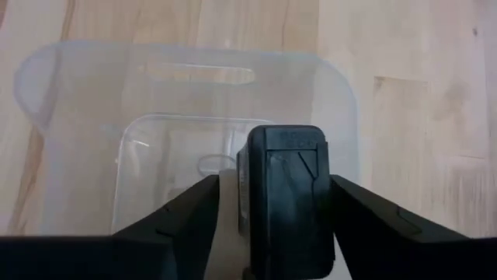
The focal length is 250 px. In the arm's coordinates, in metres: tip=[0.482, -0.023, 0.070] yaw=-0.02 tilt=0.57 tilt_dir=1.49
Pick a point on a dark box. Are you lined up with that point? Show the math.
Dark box: at (286, 203)
Going straight down, the gripper lands at: (274, 183)
Error right in the picture ~ 0.003 m
Error up in the picture ~ -0.008 m
Picture right, in the arm's axes = (cos(yaw), sin(yaw)) = (cos(-0.02), sin(-0.02)) = (1.000, -0.020)
Picture up, in the arm's axes = (-sin(yaw), cos(yaw)) = (0.020, 1.000)
Move = error right * picture right + error up * picture up = 0.003 * (1.000, -0.020) + (-0.008) * (0.020, 1.000) = (0.003, -0.008) m
Goal = tip + move = (0.482, -0.023) + (0.003, -0.008) = (0.485, -0.031) m
Length of the move = sqrt(0.003**2 + (-0.008)**2) = 0.009 m
Lined up (within 0.02 m)? 0.009 < 0.02, so yes
